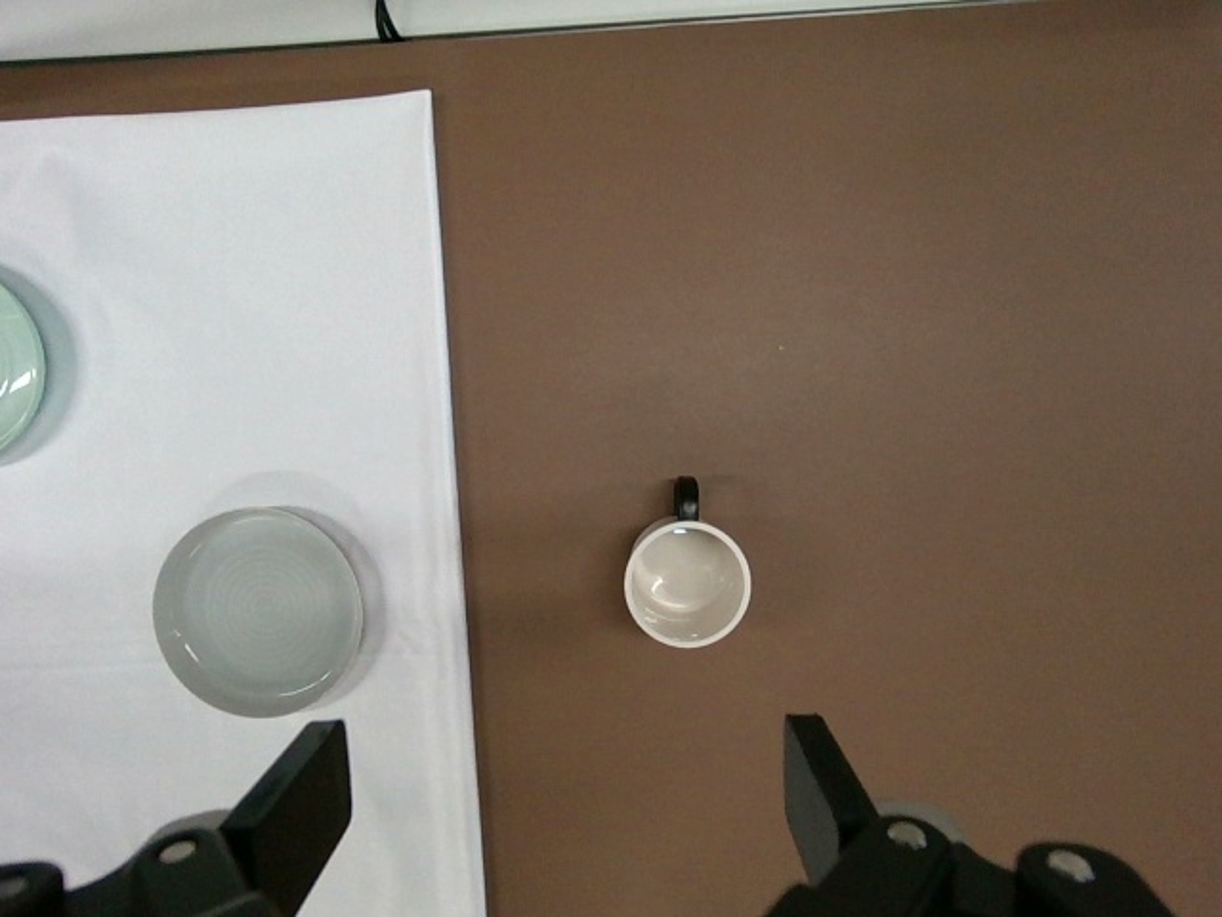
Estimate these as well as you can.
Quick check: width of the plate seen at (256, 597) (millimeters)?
Somewhere near 187mm.
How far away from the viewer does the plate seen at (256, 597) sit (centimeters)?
Around 64.8cm.
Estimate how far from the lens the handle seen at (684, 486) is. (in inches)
The handle seen at (684, 486) sits about 24.1in away.
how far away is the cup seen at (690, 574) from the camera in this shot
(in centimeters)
Approximately 62.9cm.
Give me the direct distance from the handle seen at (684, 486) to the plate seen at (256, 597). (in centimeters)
Approximately 38.8cm.
